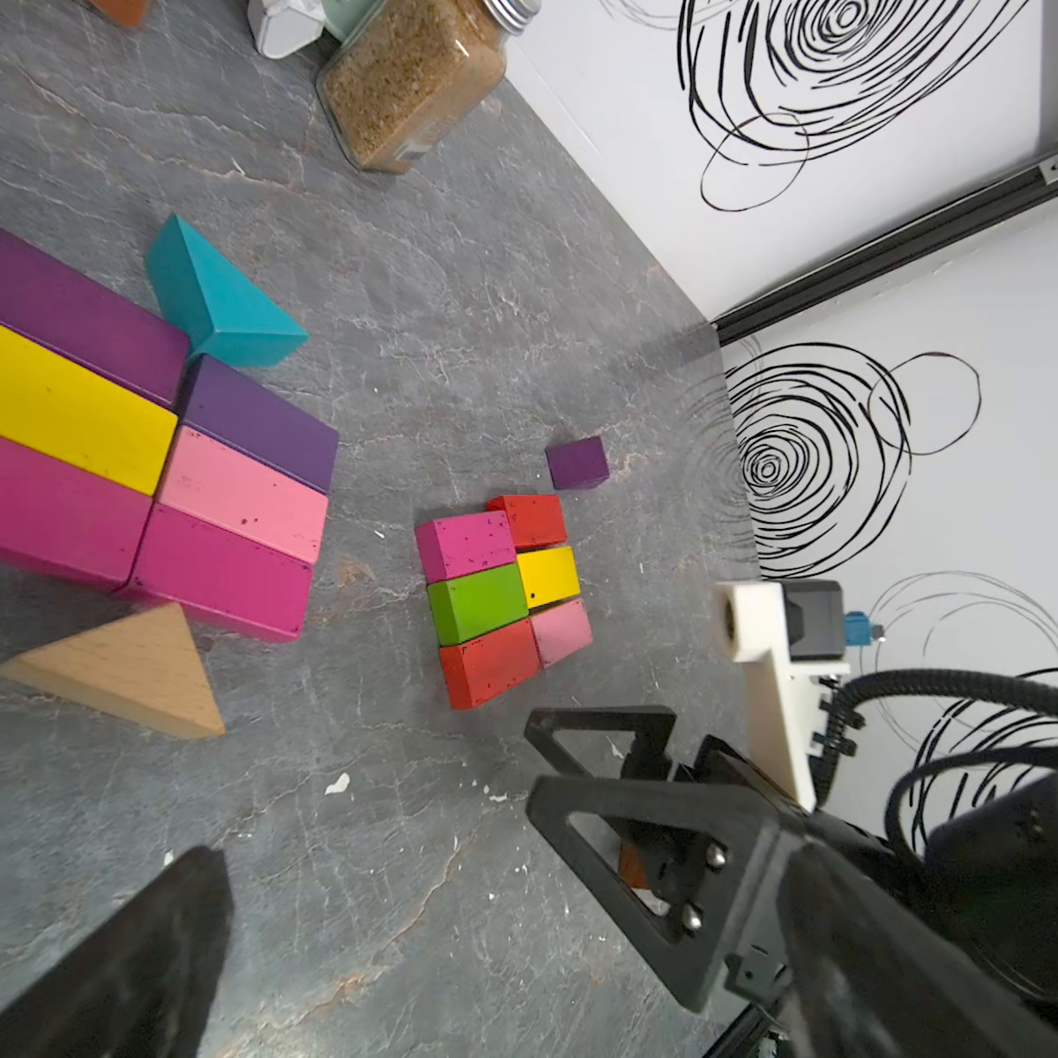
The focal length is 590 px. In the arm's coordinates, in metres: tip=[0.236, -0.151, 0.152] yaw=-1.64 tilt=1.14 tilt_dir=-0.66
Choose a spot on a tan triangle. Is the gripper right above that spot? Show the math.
Tan triangle: pixel (129, 674)
Going straight down, the gripper lands at: (134, 833)
Offset right in the image ≈ -0.021 m
Offset up in the image ≈ 0.040 m
Image right, in the arm's axes = (cos(yaw), sin(yaw)) = (cos(-1.64), sin(-1.64)) = (-0.069, -0.998)
Image up, in the arm's axes = (-sin(yaw), cos(yaw)) = (0.998, -0.069)
Move = offset right * image right + offset up * image up = -0.021 * (-0.069, -0.998) + 0.040 * (0.998, -0.069) = (0.041, 0.018) m
New position = tip + move = (0.236, -0.151) + (0.041, 0.018) = (0.277, -0.133) m
Distance to move = sqrt(0.041^2 + 0.018^2) = 0.045 m
Lined up (within 0.02 m)? 0.045 >= 0.02, so no
